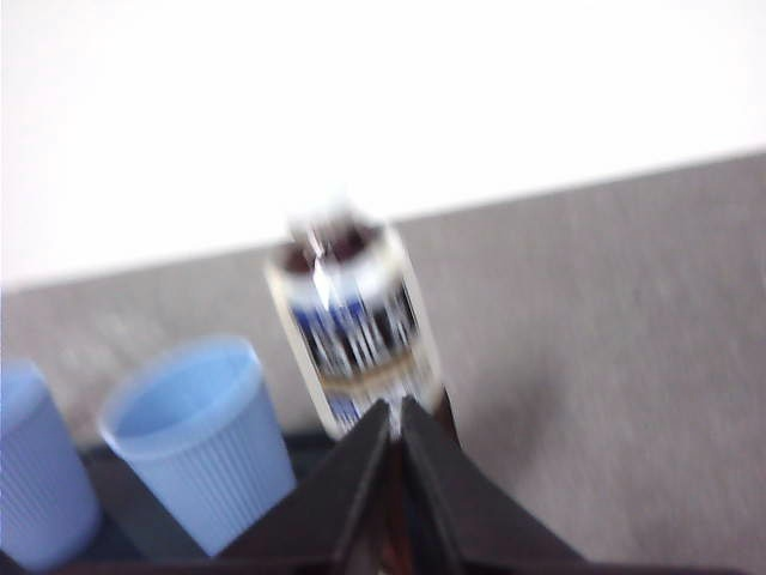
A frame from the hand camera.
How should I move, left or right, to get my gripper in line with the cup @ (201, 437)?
Left.

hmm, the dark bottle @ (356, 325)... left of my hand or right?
Left.

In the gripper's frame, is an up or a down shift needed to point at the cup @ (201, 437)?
Down.

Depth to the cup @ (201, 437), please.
255 mm.

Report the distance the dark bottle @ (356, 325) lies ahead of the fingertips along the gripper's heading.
84 mm.

